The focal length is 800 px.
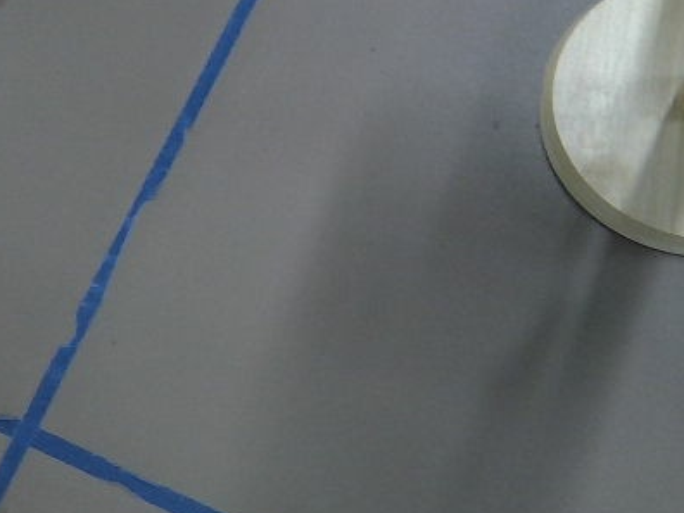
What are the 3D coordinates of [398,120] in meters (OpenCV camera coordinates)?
(0.029, -0.072, 0.422)

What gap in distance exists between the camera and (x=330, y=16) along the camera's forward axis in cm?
44.4

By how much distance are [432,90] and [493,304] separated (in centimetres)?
12.0

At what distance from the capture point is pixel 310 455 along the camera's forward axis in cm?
37.5

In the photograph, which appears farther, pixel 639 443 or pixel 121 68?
pixel 121 68

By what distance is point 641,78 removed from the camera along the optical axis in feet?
1.323

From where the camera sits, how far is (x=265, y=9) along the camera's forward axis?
450 mm

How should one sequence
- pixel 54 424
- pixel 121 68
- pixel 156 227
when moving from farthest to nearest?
pixel 121 68, pixel 156 227, pixel 54 424

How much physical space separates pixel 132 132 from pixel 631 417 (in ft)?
0.960

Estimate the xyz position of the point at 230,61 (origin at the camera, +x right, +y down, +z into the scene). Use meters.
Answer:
(-0.061, -0.107, 0.442)

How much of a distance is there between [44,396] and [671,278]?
312 mm

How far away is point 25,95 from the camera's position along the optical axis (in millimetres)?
447

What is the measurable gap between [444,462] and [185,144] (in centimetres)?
21.3

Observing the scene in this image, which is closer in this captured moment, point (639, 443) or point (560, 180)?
point (639, 443)

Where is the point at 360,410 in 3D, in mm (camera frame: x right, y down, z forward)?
(9, 74, 379)

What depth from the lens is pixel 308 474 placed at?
372mm

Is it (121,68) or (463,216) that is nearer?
(463,216)

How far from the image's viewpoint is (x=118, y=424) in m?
0.387

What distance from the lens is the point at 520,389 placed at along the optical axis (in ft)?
1.230

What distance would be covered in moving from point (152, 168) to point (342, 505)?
0.658 feet

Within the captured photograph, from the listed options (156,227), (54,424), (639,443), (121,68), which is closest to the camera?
(639,443)

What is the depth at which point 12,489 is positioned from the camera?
383 mm

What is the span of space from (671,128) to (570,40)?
6.8cm
